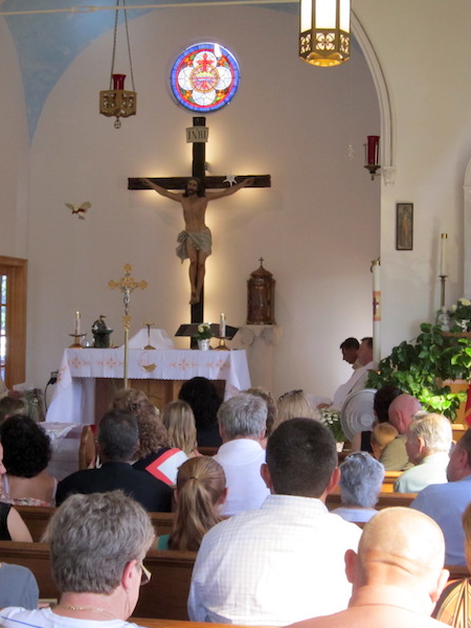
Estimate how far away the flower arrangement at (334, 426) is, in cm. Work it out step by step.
Opposite edges: (328, 407), (337, 442)
Physical size ≈ 27.4 cm
Size in the image = √((337 - 328)² + (442 - 407)²) = 36 px
Focal length ≈ 960 px
Distance from the camera = focal length × physical size / size in the image = 960 × 27.4 / 36 = 730.7 cm
